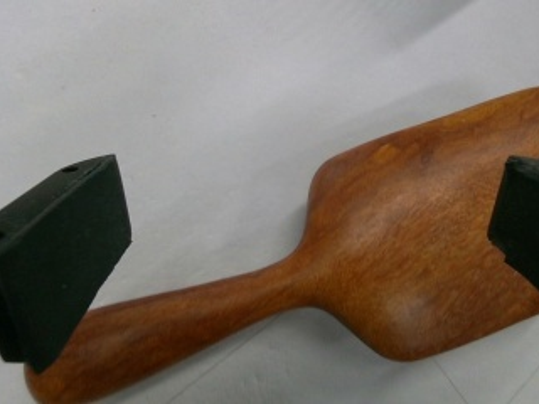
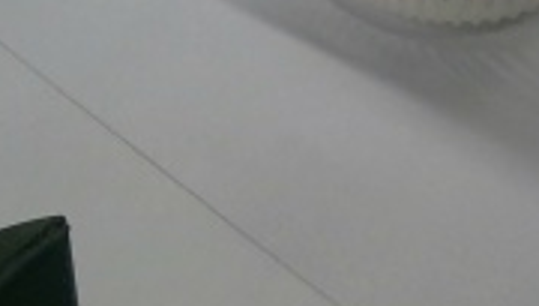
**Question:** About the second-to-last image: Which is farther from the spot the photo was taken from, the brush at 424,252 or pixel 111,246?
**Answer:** The brush at 424,252 is further.

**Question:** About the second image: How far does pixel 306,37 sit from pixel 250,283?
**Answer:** approx 100 mm

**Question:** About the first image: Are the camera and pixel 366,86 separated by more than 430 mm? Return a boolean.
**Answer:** false

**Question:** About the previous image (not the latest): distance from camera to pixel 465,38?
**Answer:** Maybe 203 mm.

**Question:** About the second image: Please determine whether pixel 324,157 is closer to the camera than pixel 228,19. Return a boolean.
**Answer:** true

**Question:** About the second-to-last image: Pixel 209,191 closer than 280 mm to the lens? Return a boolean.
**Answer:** true

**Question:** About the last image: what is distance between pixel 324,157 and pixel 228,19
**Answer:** Estimated: 79 mm.

